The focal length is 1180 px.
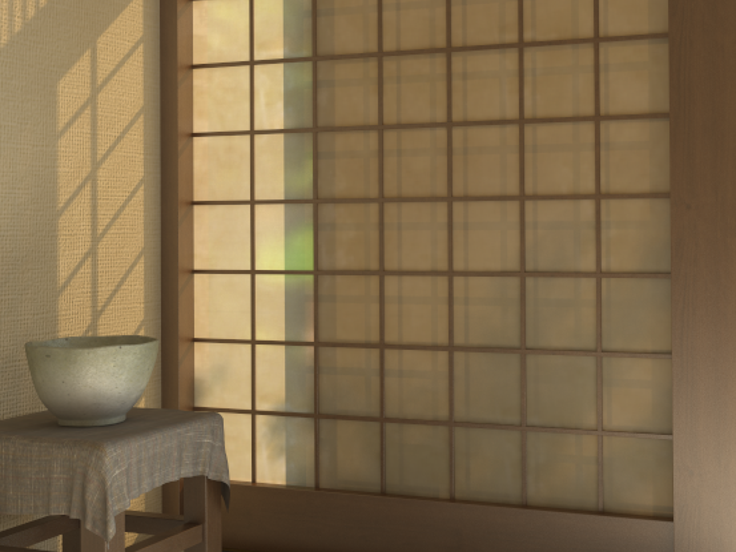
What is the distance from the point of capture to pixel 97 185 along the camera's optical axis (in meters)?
4.03

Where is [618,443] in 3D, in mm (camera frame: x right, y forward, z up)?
(790, 3708, -530)

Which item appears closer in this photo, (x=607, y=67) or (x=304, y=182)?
(x=607, y=67)

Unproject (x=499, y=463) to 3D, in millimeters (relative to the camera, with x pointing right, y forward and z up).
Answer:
(434, 3891, -615)

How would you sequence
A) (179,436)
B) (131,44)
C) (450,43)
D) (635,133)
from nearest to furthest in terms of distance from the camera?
(179,436), (635,133), (450,43), (131,44)

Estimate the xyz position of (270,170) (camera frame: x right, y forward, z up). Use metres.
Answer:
(-0.34, 4.23, 0.38)

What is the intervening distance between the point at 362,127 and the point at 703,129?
3.90ft

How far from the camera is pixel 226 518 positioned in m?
4.31

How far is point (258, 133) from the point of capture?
4241 millimetres

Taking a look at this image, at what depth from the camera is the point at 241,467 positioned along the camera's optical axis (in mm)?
4338

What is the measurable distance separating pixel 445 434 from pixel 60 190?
4.85 ft

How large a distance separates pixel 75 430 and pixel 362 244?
122 cm

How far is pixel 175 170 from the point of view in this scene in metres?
4.30

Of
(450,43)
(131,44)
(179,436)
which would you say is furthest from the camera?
(131,44)

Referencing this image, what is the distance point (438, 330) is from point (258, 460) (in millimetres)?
851

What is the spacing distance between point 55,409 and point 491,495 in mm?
1431

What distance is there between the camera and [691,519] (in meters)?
3.52

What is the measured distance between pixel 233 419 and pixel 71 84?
131 centimetres

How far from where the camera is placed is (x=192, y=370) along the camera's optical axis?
4.40m

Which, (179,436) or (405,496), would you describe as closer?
(179,436)

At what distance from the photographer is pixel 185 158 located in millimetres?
4336

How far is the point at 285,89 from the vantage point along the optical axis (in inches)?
165

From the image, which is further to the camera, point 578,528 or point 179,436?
point 578,528
